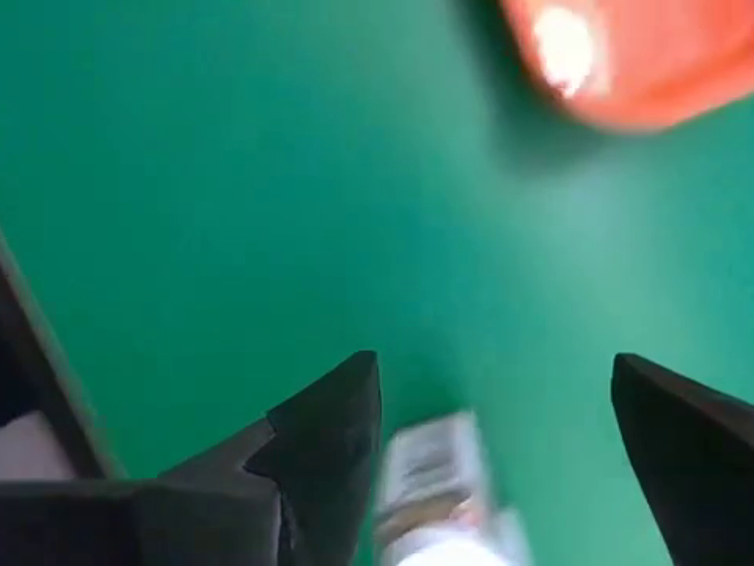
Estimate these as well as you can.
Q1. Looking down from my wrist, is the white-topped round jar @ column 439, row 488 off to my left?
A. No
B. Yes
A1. B. Yes

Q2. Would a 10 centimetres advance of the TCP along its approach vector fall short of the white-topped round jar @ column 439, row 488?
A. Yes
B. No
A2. B. No

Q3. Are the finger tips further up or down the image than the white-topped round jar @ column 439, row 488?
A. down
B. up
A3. B. up

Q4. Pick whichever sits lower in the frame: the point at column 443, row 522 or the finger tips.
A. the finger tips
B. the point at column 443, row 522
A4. B. the point at column 443, row 522

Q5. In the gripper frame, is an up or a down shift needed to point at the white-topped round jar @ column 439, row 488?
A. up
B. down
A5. B. down

